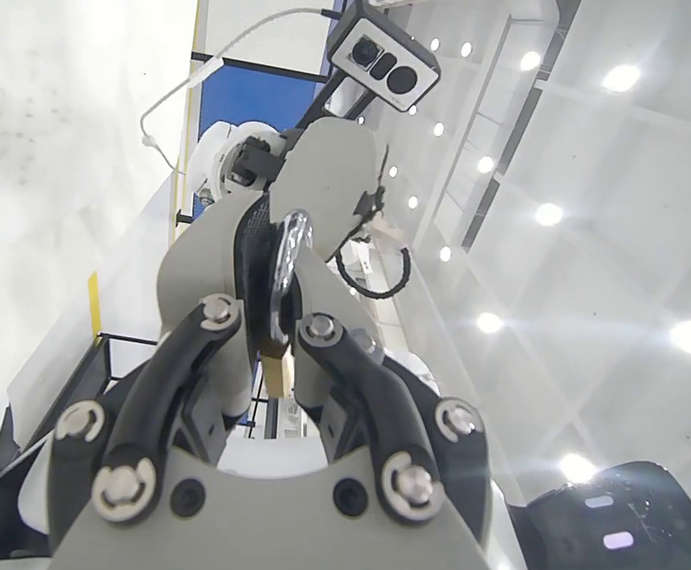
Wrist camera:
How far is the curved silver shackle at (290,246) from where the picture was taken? 4.5 in
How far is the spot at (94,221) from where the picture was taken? 14.7 in
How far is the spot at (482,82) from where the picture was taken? 203.4 in
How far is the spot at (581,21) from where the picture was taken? 156.7 in
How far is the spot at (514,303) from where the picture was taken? 199.9 in
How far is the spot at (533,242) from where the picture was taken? 188.7 in
